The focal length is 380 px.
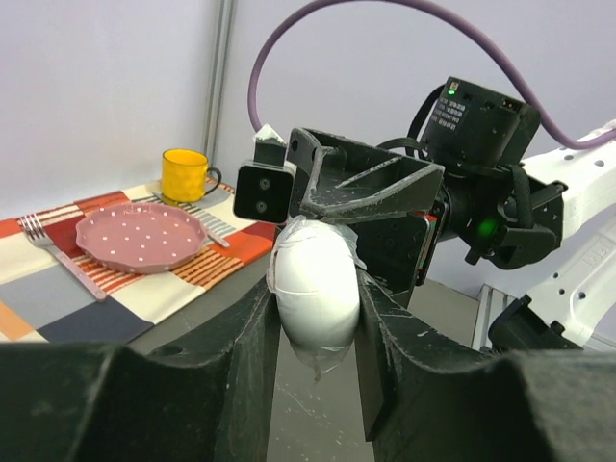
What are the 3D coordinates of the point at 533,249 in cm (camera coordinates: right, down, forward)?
(16.7, 1.4, 28.3)

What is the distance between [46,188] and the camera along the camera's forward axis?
0.648m

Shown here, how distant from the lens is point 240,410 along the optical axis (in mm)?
81

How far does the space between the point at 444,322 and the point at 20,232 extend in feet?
2.241

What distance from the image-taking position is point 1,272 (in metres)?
0.487

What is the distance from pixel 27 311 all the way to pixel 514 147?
1.779 ft

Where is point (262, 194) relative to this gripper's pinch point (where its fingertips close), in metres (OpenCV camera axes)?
(-0.038, -0.046, 0.128)

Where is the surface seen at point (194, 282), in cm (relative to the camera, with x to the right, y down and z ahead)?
(-17.7, 7.6, 56.2)

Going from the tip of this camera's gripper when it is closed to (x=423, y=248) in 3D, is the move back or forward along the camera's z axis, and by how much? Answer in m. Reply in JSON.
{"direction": "forward", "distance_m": 0.046}

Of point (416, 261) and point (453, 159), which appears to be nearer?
point (416, 261)

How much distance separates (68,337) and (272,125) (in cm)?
60.3

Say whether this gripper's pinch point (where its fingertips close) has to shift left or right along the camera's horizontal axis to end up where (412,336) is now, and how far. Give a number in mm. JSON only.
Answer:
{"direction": "right", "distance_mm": 22}

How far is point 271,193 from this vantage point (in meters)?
0.277

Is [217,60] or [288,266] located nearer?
[288,266]

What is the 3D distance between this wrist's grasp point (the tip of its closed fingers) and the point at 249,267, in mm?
500

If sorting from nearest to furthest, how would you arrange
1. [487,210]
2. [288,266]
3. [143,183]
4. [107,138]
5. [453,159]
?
[288,266]
[453,159]
[487,210]
[107,138]
[143,183]

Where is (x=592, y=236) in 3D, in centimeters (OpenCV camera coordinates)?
(31.8, 0.5, 42.3)

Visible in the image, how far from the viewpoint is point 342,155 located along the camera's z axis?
0.212m

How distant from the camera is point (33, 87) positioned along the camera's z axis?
22.40 inches

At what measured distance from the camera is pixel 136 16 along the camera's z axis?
26.17 inches

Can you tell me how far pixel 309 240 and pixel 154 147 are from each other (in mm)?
810

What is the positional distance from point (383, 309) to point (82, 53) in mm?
718

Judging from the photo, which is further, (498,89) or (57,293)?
(498,89)

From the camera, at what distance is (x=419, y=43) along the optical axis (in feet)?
2.224

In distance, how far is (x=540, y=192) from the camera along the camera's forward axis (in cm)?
29.0

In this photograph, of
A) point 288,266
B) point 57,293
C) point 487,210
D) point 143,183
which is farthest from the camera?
point 143,183

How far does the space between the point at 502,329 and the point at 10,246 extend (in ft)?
2.211
